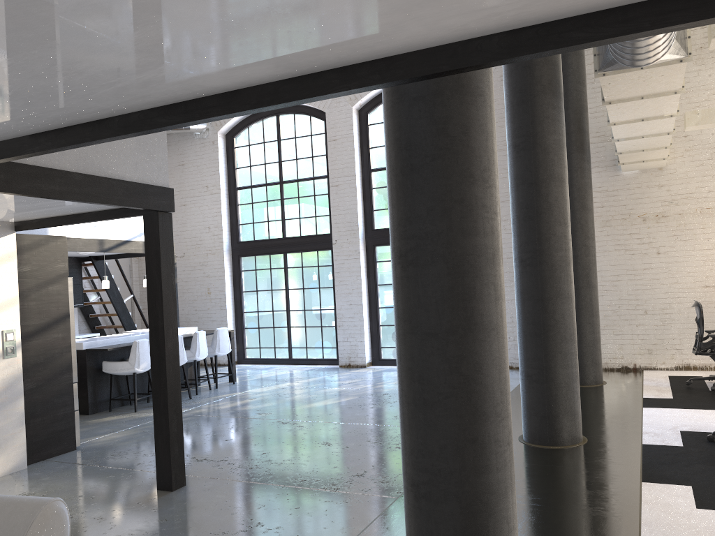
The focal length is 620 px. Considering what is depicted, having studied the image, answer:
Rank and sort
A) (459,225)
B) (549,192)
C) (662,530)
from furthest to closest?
(549,192) → (662,530) → (459,225)

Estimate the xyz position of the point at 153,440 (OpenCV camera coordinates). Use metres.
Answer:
(-2.17, 1.72, 6.57)

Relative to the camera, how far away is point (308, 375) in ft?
35.0

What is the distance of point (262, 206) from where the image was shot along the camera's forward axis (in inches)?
492

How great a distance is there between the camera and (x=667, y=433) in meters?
5.72

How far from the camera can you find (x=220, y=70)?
2055 mm

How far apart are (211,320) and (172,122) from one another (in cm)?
1064

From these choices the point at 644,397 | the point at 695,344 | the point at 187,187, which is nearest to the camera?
the point at 644,397

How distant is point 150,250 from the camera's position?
16.0 feet

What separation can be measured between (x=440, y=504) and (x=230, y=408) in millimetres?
5747

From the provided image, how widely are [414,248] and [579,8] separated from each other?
1.27 m

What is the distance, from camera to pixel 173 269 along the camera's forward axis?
4969 mm

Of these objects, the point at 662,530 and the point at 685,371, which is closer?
the point at 662,530

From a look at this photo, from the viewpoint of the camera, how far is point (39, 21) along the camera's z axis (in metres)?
1.62

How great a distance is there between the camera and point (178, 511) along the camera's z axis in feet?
14.4

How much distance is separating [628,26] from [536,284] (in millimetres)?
4003

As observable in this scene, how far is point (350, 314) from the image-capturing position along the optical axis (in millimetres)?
11346

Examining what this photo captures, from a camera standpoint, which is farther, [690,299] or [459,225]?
[690,299]

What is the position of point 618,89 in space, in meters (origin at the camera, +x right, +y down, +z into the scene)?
(2.11, -1.52, 5.02)

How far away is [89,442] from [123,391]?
83.4 inches

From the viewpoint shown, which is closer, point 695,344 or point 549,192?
point 549,192

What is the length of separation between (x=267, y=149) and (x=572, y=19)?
436 inches

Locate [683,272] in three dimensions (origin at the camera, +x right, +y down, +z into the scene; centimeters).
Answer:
(476, -7, 906)
